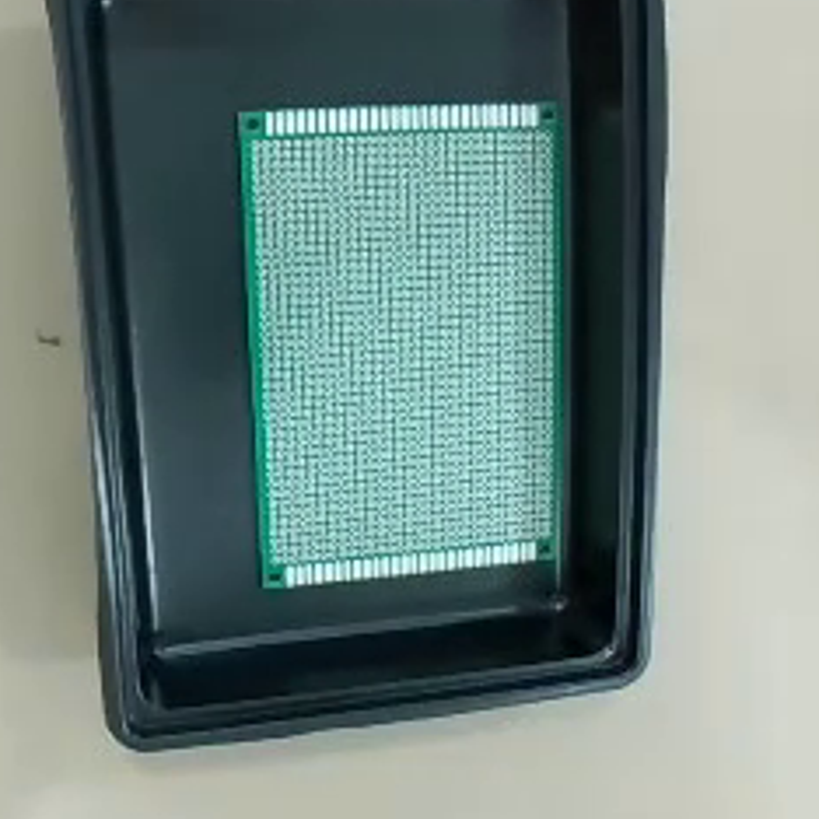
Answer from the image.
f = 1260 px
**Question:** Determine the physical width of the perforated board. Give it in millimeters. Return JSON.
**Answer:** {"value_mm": 80}

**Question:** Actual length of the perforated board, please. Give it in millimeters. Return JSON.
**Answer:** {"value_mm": 119}

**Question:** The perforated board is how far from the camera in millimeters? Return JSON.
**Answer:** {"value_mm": 306}

